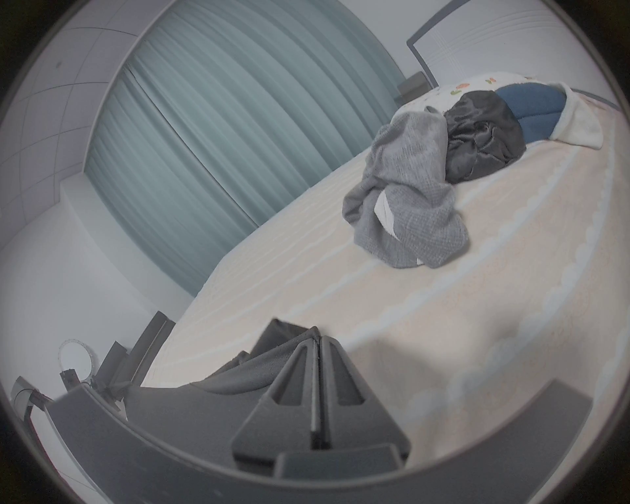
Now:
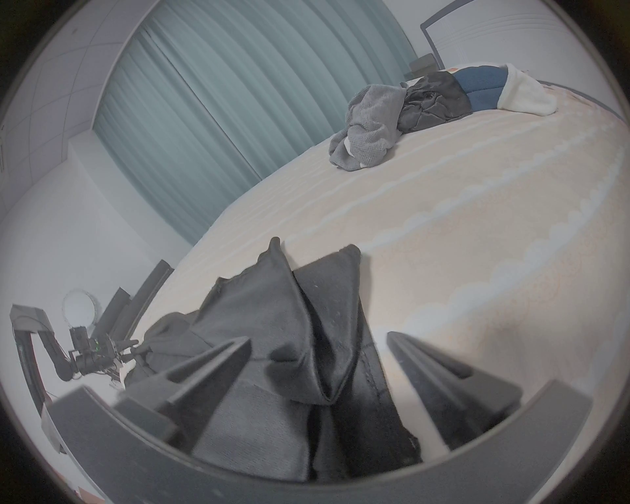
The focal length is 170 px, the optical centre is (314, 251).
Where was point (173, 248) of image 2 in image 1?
[170, 298]
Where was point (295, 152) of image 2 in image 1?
[291, 194]
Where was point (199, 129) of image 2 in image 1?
[188, 175]
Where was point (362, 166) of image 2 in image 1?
[420, 264]
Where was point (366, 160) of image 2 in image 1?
[431, 259]
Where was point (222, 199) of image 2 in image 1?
[218, 248]
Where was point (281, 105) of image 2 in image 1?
[271, 146]
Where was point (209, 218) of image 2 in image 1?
[206, 267]
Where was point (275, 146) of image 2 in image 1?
[269, 191]
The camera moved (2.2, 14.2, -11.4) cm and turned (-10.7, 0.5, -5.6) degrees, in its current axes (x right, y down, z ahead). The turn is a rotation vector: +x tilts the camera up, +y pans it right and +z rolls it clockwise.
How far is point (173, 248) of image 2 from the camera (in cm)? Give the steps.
Match in image 1: (170, 298)
Lens distortion: too large to triangulate
Depth ~ 196.7 cm
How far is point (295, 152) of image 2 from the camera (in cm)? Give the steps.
Match in image 1: (291, 194)
Lens distortion: too large to triangulate
Depth ~ 127.6 cm
